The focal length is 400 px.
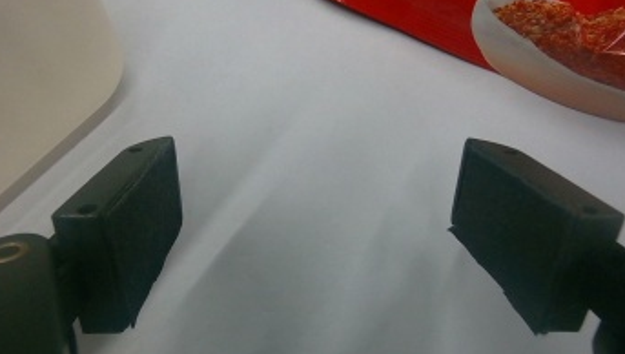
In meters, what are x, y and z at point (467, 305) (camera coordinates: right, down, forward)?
(0.042, 0.035, 0.109)

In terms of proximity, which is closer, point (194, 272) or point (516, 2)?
point (194, 272)

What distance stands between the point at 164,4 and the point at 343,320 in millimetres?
148

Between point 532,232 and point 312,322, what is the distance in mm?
58

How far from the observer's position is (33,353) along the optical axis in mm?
48

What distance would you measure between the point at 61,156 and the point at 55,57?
0.036 meters

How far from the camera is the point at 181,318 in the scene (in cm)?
10.5

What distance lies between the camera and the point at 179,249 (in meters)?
0.114

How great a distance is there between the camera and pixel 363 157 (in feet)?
0.429

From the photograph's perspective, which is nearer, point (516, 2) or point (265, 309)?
point (265, 309)

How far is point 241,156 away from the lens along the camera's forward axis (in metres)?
0.131

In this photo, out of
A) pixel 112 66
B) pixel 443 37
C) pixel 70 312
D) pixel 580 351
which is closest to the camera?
pixel 70 312

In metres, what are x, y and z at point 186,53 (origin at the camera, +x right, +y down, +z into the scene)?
(-0.050, -0.049, 0.153)

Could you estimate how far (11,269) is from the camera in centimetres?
6.1

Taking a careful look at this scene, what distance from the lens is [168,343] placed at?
0.101 metres

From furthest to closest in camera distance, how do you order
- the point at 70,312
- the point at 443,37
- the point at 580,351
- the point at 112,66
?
1. the point at 443,37
2. the point at 112,66
3. the point at 580,351
4. the point at 70,312

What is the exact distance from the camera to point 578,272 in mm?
74

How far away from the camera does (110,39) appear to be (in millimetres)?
122

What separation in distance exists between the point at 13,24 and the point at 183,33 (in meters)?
0.074

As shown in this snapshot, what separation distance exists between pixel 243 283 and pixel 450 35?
4.52 inches

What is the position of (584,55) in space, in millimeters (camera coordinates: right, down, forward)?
(84, -38, 127)

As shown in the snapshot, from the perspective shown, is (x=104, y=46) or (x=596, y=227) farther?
(x=104, y=46)

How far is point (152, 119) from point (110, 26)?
0.106 feet
